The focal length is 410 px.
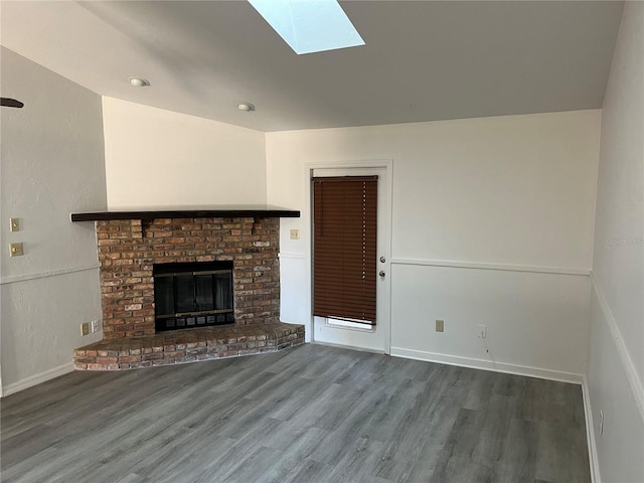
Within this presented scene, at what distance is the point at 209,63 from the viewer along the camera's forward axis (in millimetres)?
3039

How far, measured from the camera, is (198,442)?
105 inches

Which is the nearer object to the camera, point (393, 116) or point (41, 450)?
point (41, 450)

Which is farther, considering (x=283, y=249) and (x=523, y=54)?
(x=283, y=249)

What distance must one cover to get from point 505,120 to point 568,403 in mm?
2348

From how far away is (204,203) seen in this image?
14.8 ft

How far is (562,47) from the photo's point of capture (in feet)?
7.85

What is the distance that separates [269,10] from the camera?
8.13 feet

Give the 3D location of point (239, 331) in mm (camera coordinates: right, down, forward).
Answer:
(-880, 967, 4402)

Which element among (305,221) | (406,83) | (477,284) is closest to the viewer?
(406,83)

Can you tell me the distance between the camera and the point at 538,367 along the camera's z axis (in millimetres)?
3594

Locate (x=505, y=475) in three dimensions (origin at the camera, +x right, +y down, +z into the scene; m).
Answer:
(1.04, 1.33, 2.33)

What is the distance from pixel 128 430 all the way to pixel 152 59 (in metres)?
2.67

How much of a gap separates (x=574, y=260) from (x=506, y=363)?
108cm

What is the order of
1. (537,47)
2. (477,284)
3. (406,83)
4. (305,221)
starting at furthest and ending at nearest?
(305,221) → (477,284) → (406,83) → (537,47)

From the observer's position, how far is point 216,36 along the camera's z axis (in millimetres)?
2607

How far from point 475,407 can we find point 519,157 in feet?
6.87

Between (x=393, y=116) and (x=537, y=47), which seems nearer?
(x=537, y=47)

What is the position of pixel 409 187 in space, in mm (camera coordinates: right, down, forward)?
(850, -526, 4008)

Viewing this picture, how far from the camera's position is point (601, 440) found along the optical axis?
2.17m

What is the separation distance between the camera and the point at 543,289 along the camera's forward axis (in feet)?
11.5

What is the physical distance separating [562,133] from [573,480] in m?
2.54

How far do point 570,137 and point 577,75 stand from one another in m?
0.77
